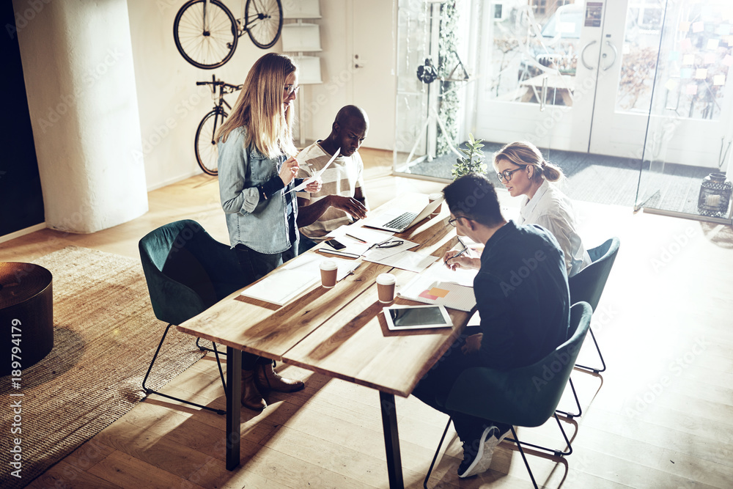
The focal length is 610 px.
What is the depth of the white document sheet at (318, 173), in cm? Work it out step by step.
Opposite edges: (287, 192), (340, 148)
True size ≈ 33.1 cm
Size in the image = √((340 - 287)² + (192 - 148)²) = 69 px
Depth = focal length × true size / size in the image = 610 × 33.1 / 69 = 292.6 cm
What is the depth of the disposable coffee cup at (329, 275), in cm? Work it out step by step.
Opposite edges: (327, 260), (331, 287)
True size ≈ 11.2 cm
Size in the image = √((331 - 327)² + (287 - 260)²) = 27 px
Depth = focal length × true size / size in the image = 610 × 11.2 / 27 = 253.0 cm
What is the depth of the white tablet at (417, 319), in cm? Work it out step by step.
Opposite edges: (385, 318), (448, 314)
True size ≈ 23.3 cm
Size in the image = √((448 - 385)² + (318 - 314)²) = 63 px
Depth = focal length × true size / size in the image = 610 × 23.3 / 63 = 225.6 cm
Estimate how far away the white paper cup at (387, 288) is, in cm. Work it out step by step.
Opposite edges: (385, 273), (385, 303)
True size ≈ 11.7 cm
Size in the image = 303 - 273 = 30 px
Depth = focal length × true size / size in the image = 610 × 11.7 / 30 = 237.9 cm
